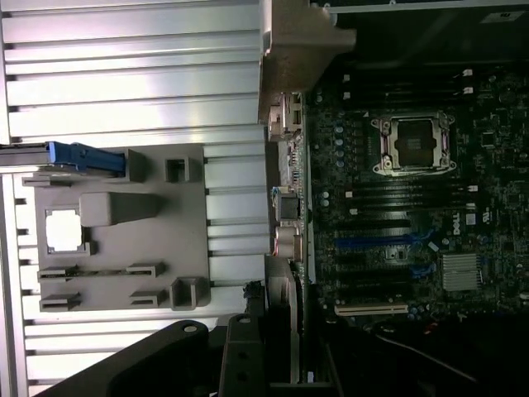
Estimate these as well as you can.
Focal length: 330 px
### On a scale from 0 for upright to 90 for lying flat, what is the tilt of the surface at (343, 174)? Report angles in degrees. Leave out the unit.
88

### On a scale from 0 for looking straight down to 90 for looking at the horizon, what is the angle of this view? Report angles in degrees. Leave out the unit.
2

